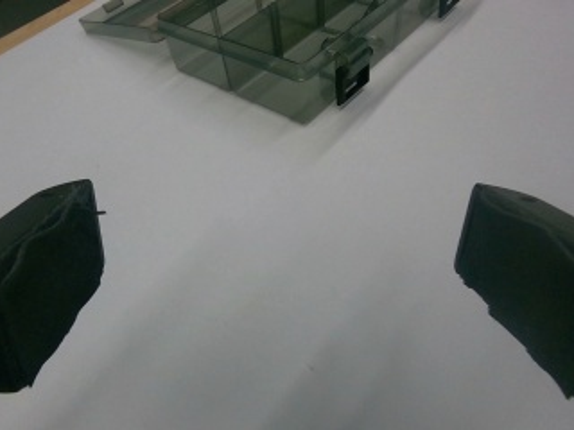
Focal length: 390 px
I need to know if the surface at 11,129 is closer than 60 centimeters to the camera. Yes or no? Yes
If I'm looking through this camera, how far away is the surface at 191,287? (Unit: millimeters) Close to 171 millimeters.
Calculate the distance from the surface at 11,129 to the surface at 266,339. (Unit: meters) I get 0.251 meters.
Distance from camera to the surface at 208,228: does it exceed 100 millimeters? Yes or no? Yes
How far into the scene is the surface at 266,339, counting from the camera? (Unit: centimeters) I'd estimate 15.3 centimeters.
